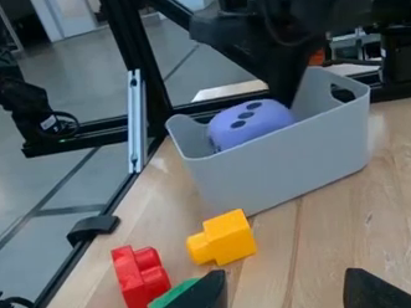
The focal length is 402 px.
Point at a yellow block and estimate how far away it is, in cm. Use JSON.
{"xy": [222, 236], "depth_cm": 34.5}
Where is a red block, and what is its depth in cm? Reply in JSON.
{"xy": [138, 276], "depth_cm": 32.6}
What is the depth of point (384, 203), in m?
0.373
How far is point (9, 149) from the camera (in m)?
3.377
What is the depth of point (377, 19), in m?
0.486
